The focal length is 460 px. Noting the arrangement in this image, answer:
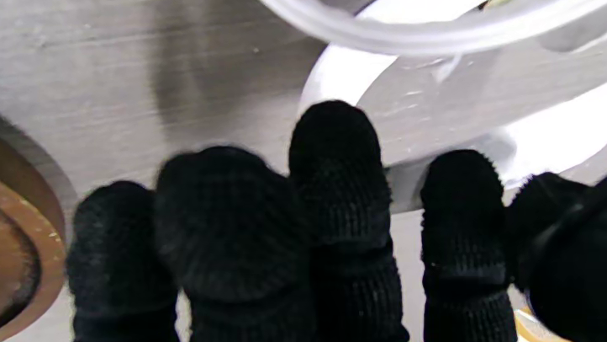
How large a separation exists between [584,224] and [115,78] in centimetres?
11.2

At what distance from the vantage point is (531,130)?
203mm

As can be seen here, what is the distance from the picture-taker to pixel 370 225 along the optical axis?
8.6 cm

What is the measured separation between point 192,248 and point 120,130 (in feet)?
0.282

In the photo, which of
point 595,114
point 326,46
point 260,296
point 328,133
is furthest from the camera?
point 595,114

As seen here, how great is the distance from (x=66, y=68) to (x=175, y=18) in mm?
29

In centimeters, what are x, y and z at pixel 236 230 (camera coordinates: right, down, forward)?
(-0.9, 0.8, 6.1)

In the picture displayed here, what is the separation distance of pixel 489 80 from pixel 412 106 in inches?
1.21

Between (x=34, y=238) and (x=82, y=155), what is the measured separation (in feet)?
0.091

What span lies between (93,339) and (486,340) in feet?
0.276

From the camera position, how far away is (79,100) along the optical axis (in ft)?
0.409

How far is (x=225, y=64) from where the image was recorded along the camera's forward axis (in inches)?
5.12

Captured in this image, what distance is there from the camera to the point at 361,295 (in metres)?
0.088

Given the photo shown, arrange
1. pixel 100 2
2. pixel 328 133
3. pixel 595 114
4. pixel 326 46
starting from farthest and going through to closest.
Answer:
pixel 595 114 → pixel 326 46 → pixel 100 2 → pixel 328 133

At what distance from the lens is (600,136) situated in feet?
0.747

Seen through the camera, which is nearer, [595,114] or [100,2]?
[100,2]

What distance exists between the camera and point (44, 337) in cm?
20.7

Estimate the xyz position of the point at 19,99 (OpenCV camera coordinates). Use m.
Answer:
(-0.070, -0.017, 0.119)

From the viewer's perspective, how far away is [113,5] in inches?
4.32

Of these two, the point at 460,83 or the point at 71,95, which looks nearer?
the point at 71,95

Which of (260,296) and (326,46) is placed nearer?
(260,296)

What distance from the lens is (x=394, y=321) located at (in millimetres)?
91

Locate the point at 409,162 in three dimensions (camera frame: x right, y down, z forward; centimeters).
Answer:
(4.5, -0.3, 19.2)
